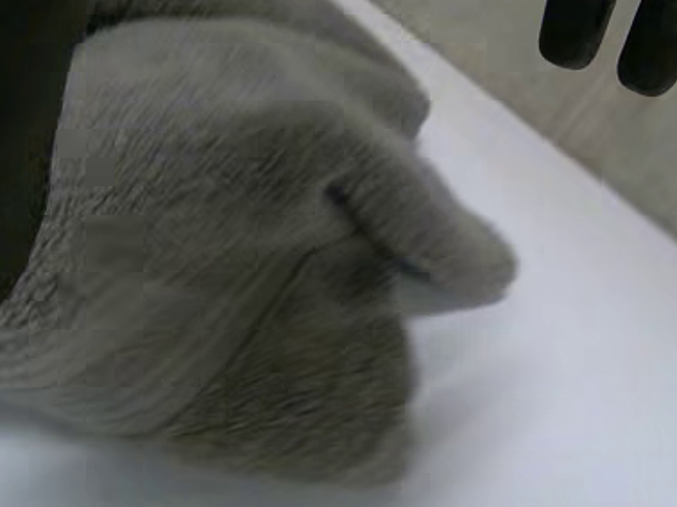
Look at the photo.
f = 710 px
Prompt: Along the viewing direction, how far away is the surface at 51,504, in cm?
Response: 26 centimetres.

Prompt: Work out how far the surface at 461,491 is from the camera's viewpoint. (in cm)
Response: 33 centimetres.

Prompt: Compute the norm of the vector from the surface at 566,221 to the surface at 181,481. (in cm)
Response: 36 centimetres.

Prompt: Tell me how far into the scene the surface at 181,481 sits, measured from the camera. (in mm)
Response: 283 millimetres.

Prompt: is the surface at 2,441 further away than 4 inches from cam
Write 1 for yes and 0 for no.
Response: 1

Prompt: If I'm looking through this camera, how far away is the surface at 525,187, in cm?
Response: 54 centimetres.

